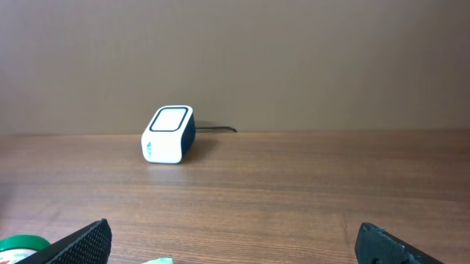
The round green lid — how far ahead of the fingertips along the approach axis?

13.0 cm

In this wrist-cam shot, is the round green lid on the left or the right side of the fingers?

left

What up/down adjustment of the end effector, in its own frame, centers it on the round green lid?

down 14.3 cm

